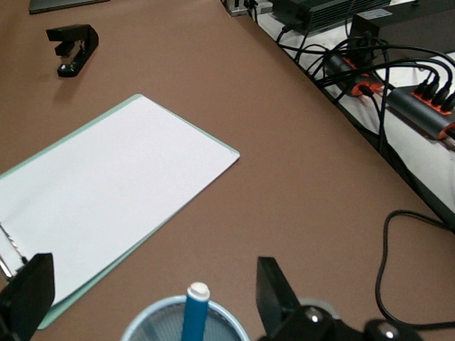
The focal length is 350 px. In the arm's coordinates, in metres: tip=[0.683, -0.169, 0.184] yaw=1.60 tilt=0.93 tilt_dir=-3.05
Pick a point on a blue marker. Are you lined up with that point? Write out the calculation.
Blue marker: pixel (194, 315)
Where the gripper would land if it went straight down: (176, 330)
Error right in the picture ≈ 0.014 m
Error up in the picture ≈ 0.003 m
Picture right, in the arm's axes = (cos(yaw), sin(yaw)) = (cos(1.60), sin(1.60)) = (-0.029, 1.000)
Picture up, in the arm's axes = (-sin(yaw), cos(yaw)) = (-1.000, -0.029)
Move = error right × picture right + error up × picture up = 0.014 × (-0.029, 1.000) + 0.003 × (-1.000, -0.029) = (-0.003, 0.014) m
New position = tip + move = (0.683, -0.169) + (-0.003, 0.014) = (0.680, -0.155) m
Length of the move = √((-0.003)² + 0.014²) = 0.014 m
Lined up (within 0.02 m)? 0.014 < 0.02, so yes
